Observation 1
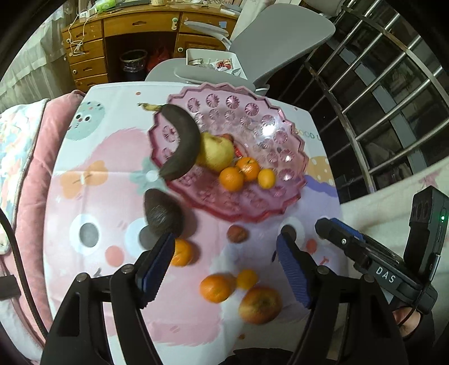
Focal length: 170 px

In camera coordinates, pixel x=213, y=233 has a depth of 272 millimeters.
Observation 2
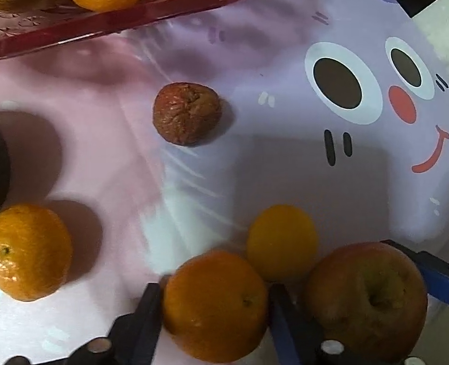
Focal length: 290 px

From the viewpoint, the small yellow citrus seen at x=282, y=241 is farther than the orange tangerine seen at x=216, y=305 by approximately 21 millimeters.
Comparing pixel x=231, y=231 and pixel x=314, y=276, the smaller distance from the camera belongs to pixel x=314, y=276.
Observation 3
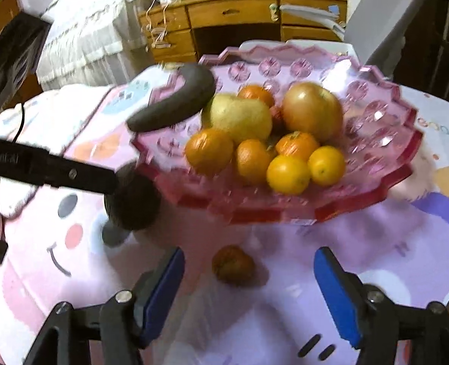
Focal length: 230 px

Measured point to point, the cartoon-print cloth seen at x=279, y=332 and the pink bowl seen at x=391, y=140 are 183 millimeters apart.
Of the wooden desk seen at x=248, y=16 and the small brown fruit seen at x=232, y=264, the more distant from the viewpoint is the wooden desk.
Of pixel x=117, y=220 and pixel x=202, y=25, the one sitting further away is pixel x=202, y=25.
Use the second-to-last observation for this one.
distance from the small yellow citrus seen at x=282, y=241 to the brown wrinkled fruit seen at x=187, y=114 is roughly 67 millimeters
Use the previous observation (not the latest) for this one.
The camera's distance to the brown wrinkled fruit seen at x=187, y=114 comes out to 121 millimeters.
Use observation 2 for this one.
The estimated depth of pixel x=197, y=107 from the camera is 121 millimeters.
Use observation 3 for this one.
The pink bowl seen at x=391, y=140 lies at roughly 161 millimeters from the camera.
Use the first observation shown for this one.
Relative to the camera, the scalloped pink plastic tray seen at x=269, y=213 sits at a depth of 235 millimeters.
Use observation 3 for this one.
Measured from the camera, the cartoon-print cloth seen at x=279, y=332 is 139 millimeters away.
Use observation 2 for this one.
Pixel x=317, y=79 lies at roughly 174 millimeters from the camera.
